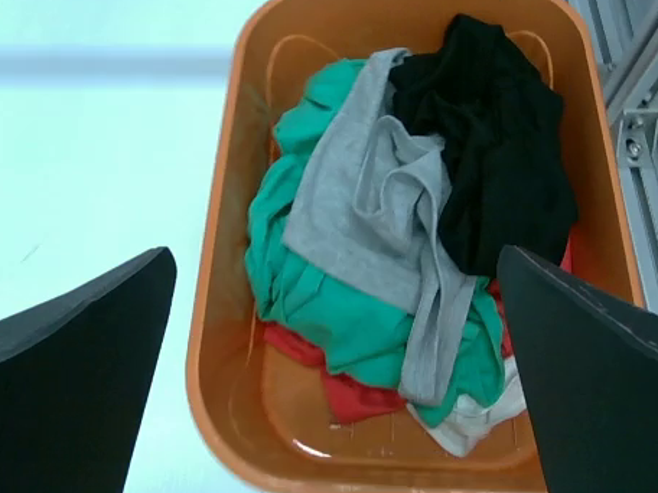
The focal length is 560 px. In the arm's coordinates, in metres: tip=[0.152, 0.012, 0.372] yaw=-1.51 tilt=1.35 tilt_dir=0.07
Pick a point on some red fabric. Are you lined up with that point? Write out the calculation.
Red fabric: pixel (355, 401)
Going straight down, the gripper lands at: (366, 404)
Offset right in the image ~ -0.009 m
Offset up in the image ~ 0.003 m
Image right, in the arm's axes = (cos(yaw), sin(yaw)) = (cos(-1.51), sin(-1.51)) = (0.061, -0.998)
Image up, in the arm's axes = (-sin(yaw), cos(yaw)) = (0.998, 0.061)
Move = offset right * image right + offset up * image up = -0.009 * (0.061, -0.998) + 0.003 * (0.998, 0.061) = (0.002, 0.009) m
New position = tip + move = (0.152, 0.012) + (0.002, 0.009) = (0.154, 0.021) m
Length of the move = sqrt(0.002**2 + 0.009**2) = 0.009 m
Lined up (within 0.02 m)? 0.009 < 0.02, so yes
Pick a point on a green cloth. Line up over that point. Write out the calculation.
Green cloth: pixel (361, 333)
Going straight down, the gripper lands at: (366, 404)
Offset right in the image ~ -0.001 m
Offset up in the image ~ 0.041 m
Image right, in the arm's axes = (cos(yaw), sin(yaw)) = (cos(-1.51), sin(-1.51)) = (0.061, -0.998)
Image up, in the arm's axes = (-sin(yaw), cos(yaw)) = (0.998, 0.061)
Move = offset right * image right + offset up * image up = -0.001 * (0.061, -0.998) + 0.041 * (0.998, 0.061) = (0.041, 0.003) m
New position = tip + move = (0.152, 0.012) + (0.041, 0.003) = (0.193, 0.015) m
Length of the move = sqrt(0.041**2 + 0.003**2) = 0.041 m
Lined up before moving (within 0.02 m)? 0.041 >= 0.02, so no
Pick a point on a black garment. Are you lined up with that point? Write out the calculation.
Black garment: pixel (476, 92)
Going straight down, the gripper lands at: (366, 404)
Offset right in the image ~ 0.095 m
Offset up in the image ~ 0.219 m
Image right, in the arm's axes = (cos(yaw), sin(yaw)) = (cos(-1.51), sin(-1.51)) = (0.061, -0.998)
Image up, in the arm's axes = (-sin(yaw), cos(yaw)) = (0.998, 0.061)
Move = offset right * image right + offset up * image up = 0.095 * (0.061, -0.998) + 0.219 * (0.998, 0.061) = (0.224, -0.081) m
New position = tip + move = (0.152, 0.012) + (0.224, -0.081) = (0.376, -0.069) m
Length of the move = sqrt(0.224**2 + (-0.081)**2) = 0.238 m
Lined up (within 0.02 m)? 0.238 >= 0.02, so no
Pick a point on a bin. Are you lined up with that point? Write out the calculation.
Bin: pixel (259, 408)
Going straight down, the gripper lands at: (366, 404)
Offset right in the image ~ -0.084 m
Offset up in the image ~ -0.003 m
Image right, in the arm's axes = (cos(yaw), sin(yaw)) = (cos(-1.51), sin(-1.51)) = (0.061, -0.998)
Image up, in the arm's axes = (-sin(yaw), cos(yaw)) = (0.998, 0.061)
Move = offset right * image right + offset up * image up = -0.084 * (0.061, -0.998) + (-0.003) * (0.998, 0.061) = (-0.008, 0.084) m
New position = tip + move = (0.152, 0.012) + (-0.008, 0.084) = (0.144, 0.096) m
Length of the move = sqrt((-0.008)**2 + 0.084**2) = 0.084 m
Lined up (within 0.02 m)? 0.084 >= 0.02, so no
